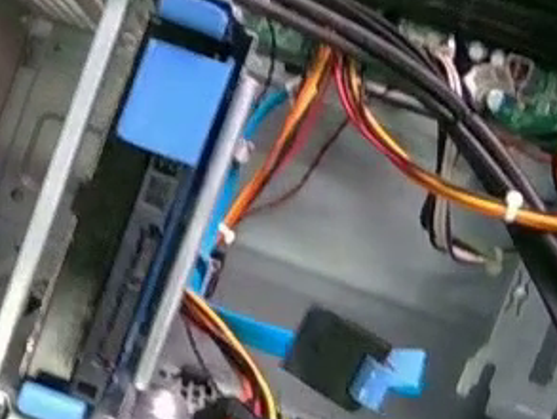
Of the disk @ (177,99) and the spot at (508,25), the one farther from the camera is the spot at (508,25).
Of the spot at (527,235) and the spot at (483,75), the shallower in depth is the spot at (527,235).
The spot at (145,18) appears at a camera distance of 7.6 inches.
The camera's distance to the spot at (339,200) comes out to 13.7 inches.
